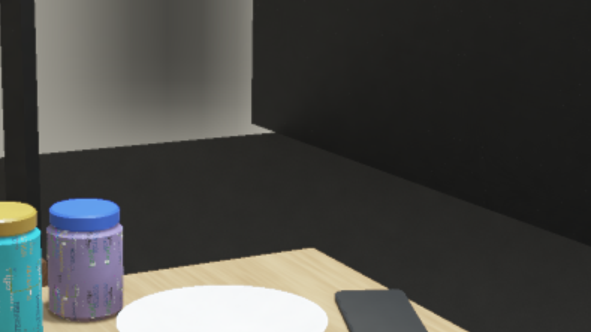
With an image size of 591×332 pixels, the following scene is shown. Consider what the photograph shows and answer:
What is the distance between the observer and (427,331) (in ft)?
4.108

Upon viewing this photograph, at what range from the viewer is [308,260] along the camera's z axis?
58.11 inches

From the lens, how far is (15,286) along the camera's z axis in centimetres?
116.3

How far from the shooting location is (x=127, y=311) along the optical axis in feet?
4.089

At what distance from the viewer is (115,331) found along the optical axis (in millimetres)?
1265

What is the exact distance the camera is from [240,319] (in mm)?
1284
